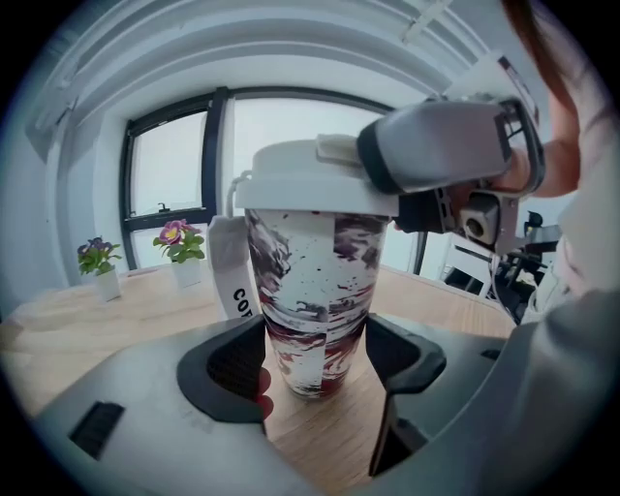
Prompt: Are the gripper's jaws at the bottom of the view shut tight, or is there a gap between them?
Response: Open, with a gap between them

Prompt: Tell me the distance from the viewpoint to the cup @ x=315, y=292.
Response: Close to 6.9 cm.

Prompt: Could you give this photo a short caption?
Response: Gripper at a splatter-patterned tumbler near potted flowers

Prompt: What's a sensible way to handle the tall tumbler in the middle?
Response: Keep it upright and grip its sides gently, in case there is liquid inside.

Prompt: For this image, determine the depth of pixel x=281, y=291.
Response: Around 7.3 cm.

